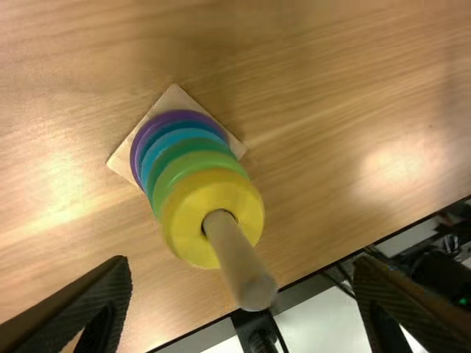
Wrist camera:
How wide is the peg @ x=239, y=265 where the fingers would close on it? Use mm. The span of the peg @ x=239, y=265 from edge to edge is 14 mm.
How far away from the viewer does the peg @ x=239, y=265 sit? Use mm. The distance from the camera to the peg @ x=239, y=265 is 97 mm.
